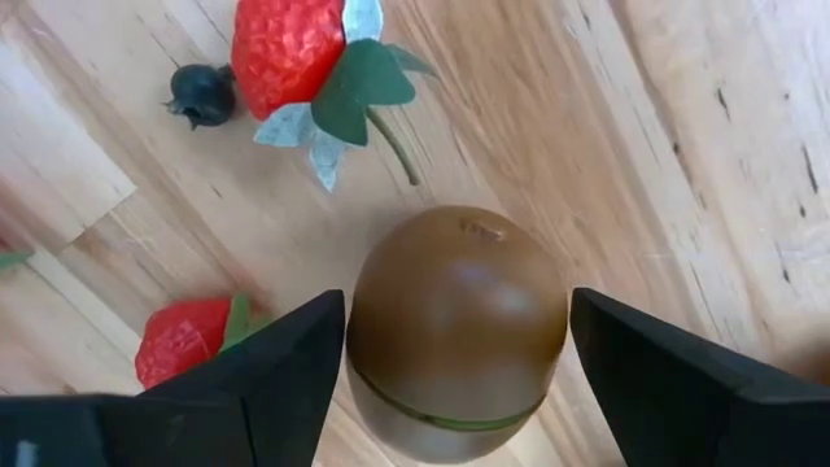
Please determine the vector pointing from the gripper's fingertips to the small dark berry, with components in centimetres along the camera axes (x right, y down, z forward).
[-6.4, -5.1, -0.8]
